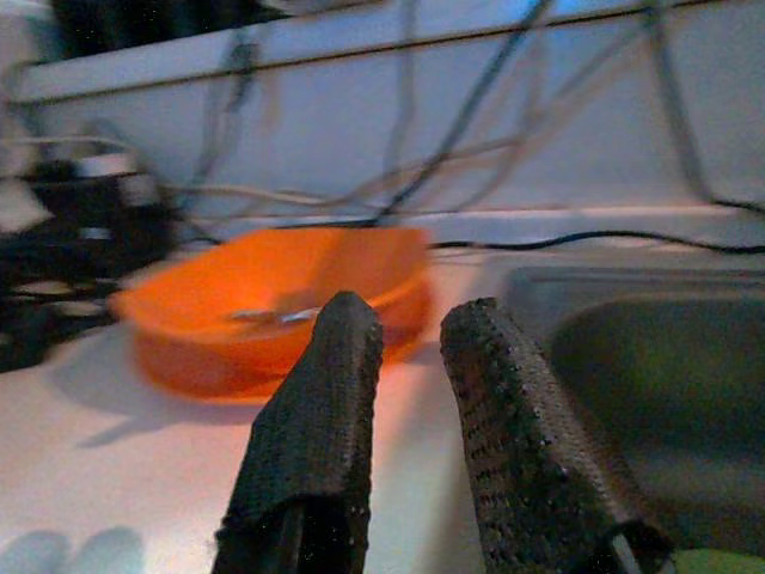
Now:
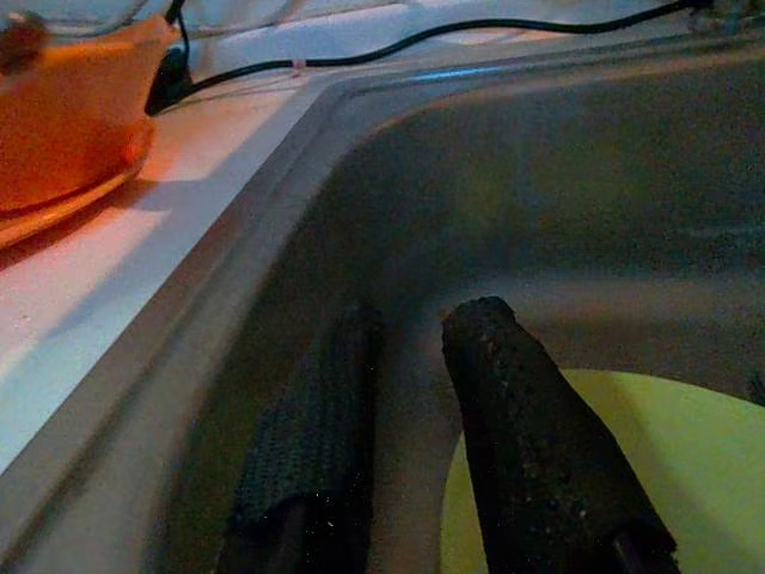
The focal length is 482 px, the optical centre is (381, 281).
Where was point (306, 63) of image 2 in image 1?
[485, 246]
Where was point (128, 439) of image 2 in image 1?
hidden
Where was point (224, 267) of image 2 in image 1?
hidden
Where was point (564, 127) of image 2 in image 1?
[717, 329]
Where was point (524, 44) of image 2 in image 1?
[670, 255]
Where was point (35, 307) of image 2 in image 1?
hidden
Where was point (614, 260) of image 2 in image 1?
[759, 448]
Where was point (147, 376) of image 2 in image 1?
hidden
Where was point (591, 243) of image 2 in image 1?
[736, 429]
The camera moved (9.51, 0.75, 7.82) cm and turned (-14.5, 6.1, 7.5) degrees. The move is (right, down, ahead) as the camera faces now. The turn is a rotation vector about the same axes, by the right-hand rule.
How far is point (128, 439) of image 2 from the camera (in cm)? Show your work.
Same point in image 1: hidden, so can't triangulate
Depth by eye ≈ 11.5 cm
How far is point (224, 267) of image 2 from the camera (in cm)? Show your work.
Same point in image 1: hidden, so can't triangulate
Depth by eye ≈ 17.3 cm
